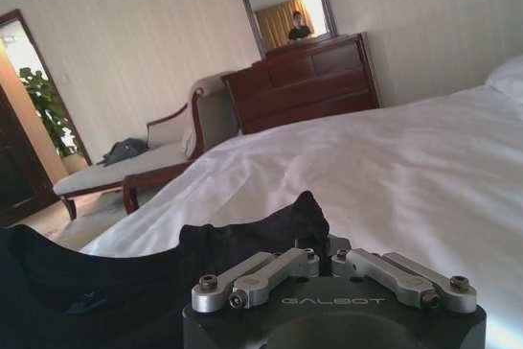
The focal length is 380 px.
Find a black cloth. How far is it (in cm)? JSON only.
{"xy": [299, 33], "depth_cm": 321.6}
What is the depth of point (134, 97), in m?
3.802
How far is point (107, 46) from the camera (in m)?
3.684
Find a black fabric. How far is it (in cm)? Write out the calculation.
Pixel: (130, 148)
Edges: (102, 158), (146, 142)
Size in pixels = √((146 - 102)² + (158 - 142)²) = 47 px
Actual size ≈ 45.4 cm
Distance from the camera = focal length · actual size / size in pixels = 380 · 45.4 / 47 = 367.1 cm
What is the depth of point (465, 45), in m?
2.990
